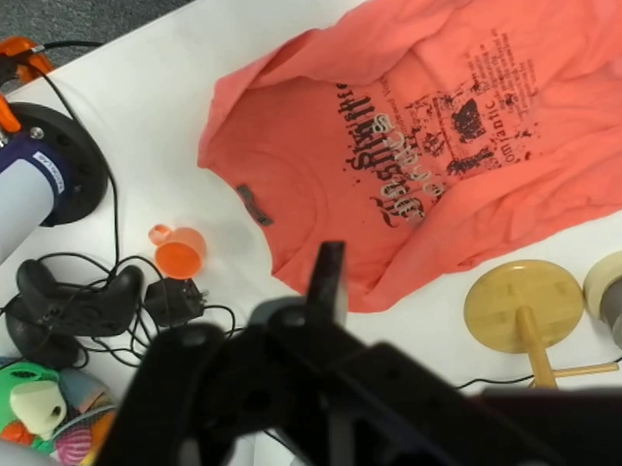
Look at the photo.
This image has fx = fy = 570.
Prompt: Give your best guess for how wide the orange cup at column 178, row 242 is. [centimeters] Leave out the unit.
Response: 6.0

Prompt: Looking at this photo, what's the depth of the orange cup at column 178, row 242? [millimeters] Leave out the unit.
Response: 712

